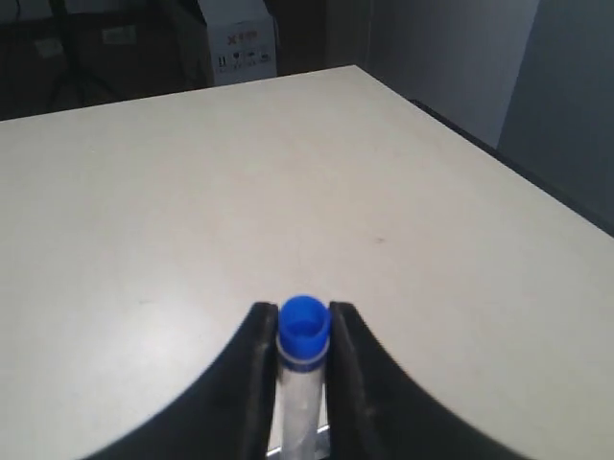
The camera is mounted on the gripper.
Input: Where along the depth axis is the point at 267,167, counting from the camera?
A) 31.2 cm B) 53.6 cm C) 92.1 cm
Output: B) 53.6 cm
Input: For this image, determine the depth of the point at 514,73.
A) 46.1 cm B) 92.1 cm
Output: B) 92.1 cm
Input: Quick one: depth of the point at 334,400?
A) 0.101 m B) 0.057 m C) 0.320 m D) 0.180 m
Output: A) 0.101 m
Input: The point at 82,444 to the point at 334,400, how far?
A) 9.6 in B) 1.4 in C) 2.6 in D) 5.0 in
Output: A) 9.6 in
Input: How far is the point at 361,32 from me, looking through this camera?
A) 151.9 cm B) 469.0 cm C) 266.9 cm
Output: A) 151.9 cm
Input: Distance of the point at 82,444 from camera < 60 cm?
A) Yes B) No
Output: A) Yes
